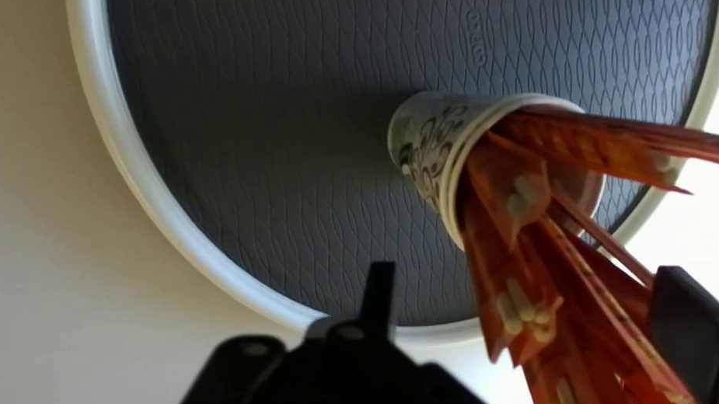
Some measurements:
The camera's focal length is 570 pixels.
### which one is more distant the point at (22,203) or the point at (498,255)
point at (22,203)

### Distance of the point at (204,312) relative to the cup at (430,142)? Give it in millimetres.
202

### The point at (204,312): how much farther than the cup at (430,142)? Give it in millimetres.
99

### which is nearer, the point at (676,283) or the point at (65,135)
point at (676,283)

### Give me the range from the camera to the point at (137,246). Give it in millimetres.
367

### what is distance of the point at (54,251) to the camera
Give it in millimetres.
354

